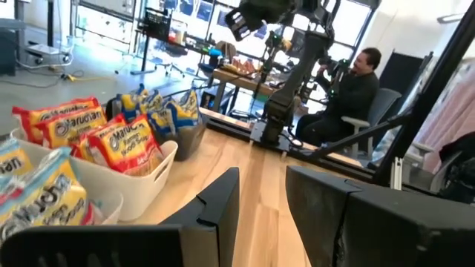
What's the left-right and up-down distance between where the gripper is pointing and the white bin at (102, 181)? Use inches.
Answer: Left: 7.4 in, down: 4.2 in
